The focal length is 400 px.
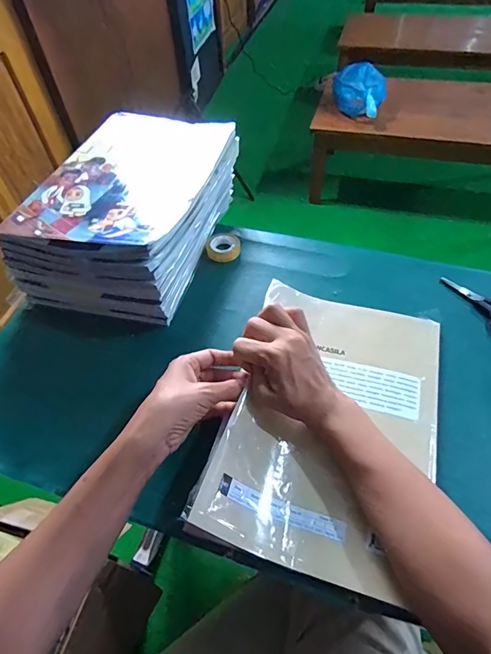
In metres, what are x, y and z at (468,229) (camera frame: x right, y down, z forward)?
(0.894, -0.391, 1.596)

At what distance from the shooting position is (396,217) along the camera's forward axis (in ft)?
5.714

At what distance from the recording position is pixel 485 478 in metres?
0.377

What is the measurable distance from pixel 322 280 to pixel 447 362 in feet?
0.599

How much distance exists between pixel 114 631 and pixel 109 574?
0.086 m

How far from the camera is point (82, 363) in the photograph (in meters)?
0.510

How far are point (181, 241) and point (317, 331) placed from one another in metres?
0.196

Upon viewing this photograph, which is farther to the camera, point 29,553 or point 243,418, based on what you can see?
point 243,418

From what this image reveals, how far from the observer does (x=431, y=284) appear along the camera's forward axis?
51.3 cm

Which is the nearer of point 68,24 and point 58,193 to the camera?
point 58,193

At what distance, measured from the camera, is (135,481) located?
336 mm

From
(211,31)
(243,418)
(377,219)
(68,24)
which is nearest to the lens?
(243,418)

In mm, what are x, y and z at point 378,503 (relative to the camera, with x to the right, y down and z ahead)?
(110, 146, 328)

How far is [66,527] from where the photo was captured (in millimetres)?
308

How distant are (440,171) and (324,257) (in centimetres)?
144.7

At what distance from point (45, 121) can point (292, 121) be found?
1.240 m

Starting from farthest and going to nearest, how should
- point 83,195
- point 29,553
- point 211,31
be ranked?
point 211,31
point 83,195
point 29,553

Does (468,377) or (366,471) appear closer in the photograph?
(366,471)

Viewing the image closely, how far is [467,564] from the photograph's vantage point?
277mm

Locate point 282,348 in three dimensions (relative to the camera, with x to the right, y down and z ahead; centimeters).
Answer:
(3.5, 2.0, 37.0)

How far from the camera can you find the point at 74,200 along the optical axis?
0.505 meters

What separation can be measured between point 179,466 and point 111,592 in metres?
0.454

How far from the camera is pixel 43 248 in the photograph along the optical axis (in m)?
0.458
